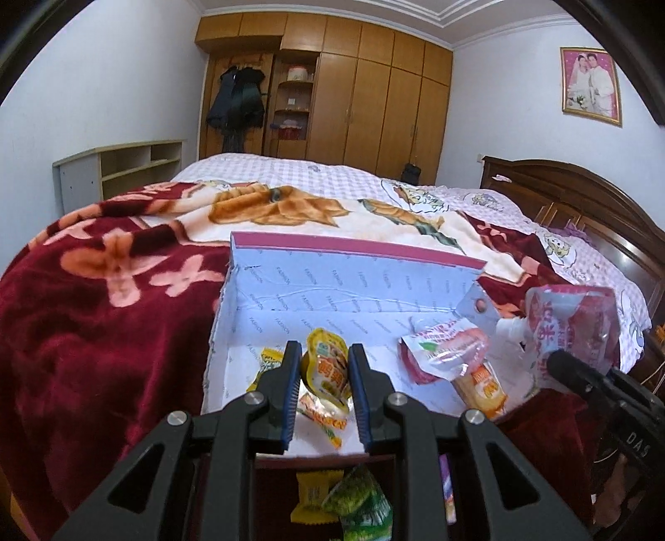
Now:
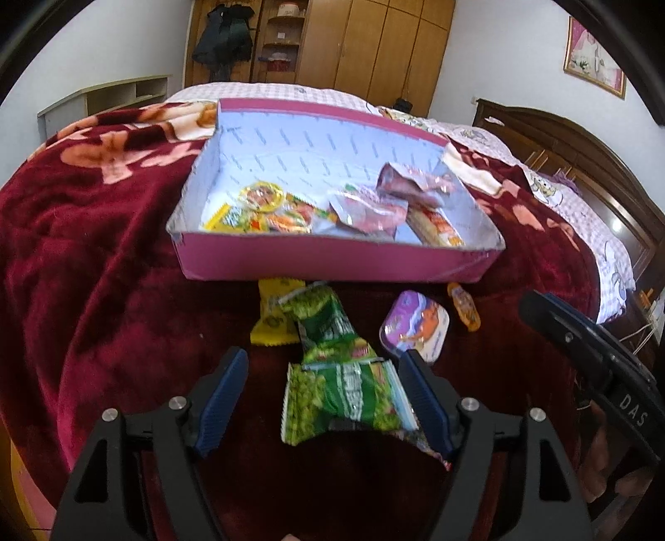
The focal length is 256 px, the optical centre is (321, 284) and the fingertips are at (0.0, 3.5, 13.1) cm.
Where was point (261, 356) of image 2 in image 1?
[301, 534]
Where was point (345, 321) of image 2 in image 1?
[383, 507]
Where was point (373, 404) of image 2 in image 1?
out of view
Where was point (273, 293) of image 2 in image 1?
[312, 486]
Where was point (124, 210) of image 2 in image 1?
[137, 363]
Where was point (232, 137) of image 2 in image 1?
[250, 275]
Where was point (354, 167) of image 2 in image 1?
[386, 301]
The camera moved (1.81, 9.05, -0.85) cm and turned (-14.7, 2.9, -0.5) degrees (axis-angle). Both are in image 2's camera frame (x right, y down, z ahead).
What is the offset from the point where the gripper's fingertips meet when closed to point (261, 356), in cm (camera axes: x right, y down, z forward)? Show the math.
In image 1: (301, 534)
Lens distortion: too large to triangulate
Estimated depth ≈ 15.8 cm
Right of the camera ≈ -3.9 cm
Down from the camera ≈ 4.7 cm
Offset = (right, down, depth) - fingertips = (-3.9, 4.7, 15.8) - (0.0, 3.5, 13.1) = (-3.9, 1.2, 2.7) cm
Is that point where the fingertips would close? no
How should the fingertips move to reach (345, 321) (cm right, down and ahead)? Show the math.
In image 1: (383, 507)
Lens distortion: too large to triangulate
Estimated depth ≈ 16.2 cm
Right of the camera = (x - centre x) · depth / focal length = (345 - 321) · 16.2 / 256 = 1.5 cm
Down from the camera = (y - centre y) · depth / focal length = (321 - 284) · 16.2 / 256 = 2.3 cm
Offset = (right, down, depth) - fingertips = (1.5, 2.3, 16.2) - (0.0, 3.5, 13.1) = (1.5, -1.2, 3.1) cm
Is that point where the fingertips would close? no
